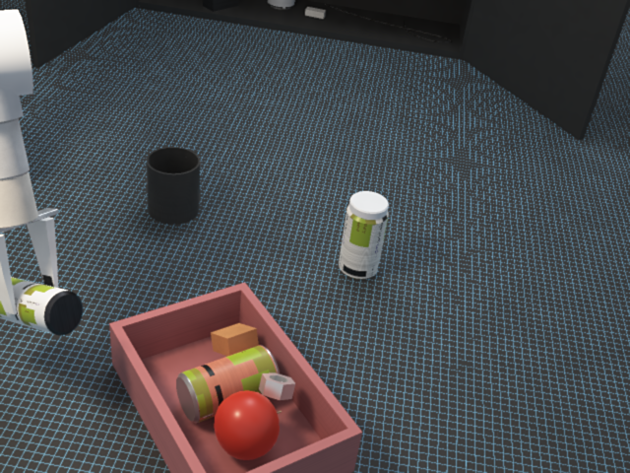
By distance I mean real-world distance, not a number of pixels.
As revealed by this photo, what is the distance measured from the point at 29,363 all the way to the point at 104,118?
2.243ft

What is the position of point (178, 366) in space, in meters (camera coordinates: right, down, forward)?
(-0.188, 0.178, 1.082)

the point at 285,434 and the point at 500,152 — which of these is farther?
the point at 500,152

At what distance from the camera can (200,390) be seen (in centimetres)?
97.1

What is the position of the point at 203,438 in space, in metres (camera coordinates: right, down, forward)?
(-0.140, 0.253, 0.989)

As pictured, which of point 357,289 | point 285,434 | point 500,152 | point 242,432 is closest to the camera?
point 242,432

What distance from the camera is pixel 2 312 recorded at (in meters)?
0.96

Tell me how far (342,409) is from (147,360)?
297mm

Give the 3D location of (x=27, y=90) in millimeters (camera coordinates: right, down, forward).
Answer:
(-322, -163, 879)

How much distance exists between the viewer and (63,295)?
36.00 inches

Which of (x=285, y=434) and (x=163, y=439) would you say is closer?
(x=163, y=439)

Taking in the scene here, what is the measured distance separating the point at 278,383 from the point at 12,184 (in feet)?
1.28

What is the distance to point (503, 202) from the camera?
1.51m

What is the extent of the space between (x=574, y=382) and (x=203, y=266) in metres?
0.59

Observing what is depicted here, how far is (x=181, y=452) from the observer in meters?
0.88

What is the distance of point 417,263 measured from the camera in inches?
52.26

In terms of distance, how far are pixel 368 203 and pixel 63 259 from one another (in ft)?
1.60

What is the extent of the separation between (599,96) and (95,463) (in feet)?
5.01

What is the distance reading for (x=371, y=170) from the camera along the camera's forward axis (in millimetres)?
1551

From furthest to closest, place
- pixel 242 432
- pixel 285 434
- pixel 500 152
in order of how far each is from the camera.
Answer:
pixel 500 152 → pixel 285 434 → pixel 242 432

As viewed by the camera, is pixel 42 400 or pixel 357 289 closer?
pixel 42 400

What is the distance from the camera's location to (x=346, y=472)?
3.171 ft

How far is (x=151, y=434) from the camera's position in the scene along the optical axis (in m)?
0.98
